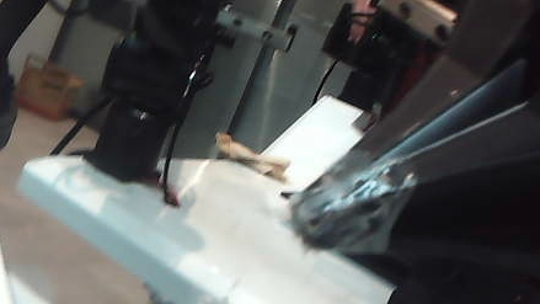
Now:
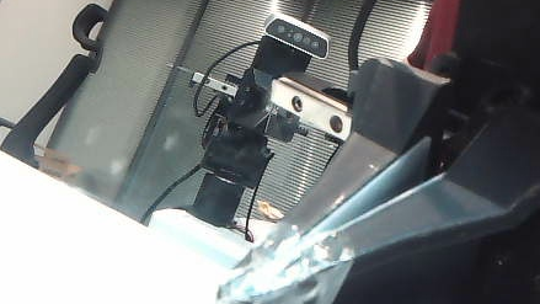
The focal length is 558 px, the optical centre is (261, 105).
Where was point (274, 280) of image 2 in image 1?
moved
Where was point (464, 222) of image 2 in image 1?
moved
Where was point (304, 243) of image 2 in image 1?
moved
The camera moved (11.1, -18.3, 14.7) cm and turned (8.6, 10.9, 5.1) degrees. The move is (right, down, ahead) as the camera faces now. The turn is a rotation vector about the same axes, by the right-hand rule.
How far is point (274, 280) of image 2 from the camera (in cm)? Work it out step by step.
Match in image 1: it moved, so can't triangulate
Depth by eye ≈ 11.0 cm
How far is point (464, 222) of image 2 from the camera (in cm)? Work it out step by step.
Match in image 1: it moved, so can't triangulate
Depth by eye ≈ 12.3 cm
